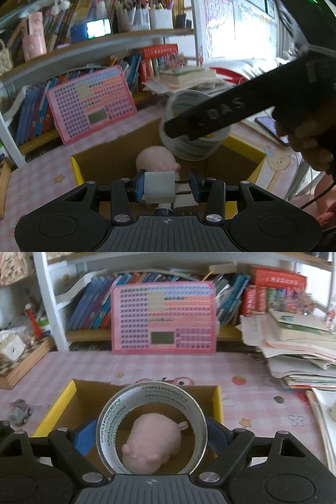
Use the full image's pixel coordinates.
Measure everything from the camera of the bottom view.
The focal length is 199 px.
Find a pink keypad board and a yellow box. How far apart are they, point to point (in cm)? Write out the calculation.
Pink keypad board: at (164, 318), depth ≈ 57.3 cm
Yellow box: at (216, 405), depth ≈ 25.6 cm
Gap across the image ≈ 21.1 cm
Depth gap = 57.3 - 25.6 = 31.7 cm
Distance = sqrt(gap across the image^2 + depth gap^2) = sqrt(21.1^2 + 31.7^2) = 38.1 cm
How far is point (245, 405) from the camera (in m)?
0.390
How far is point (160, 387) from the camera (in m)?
0.145
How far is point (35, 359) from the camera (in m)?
0.628
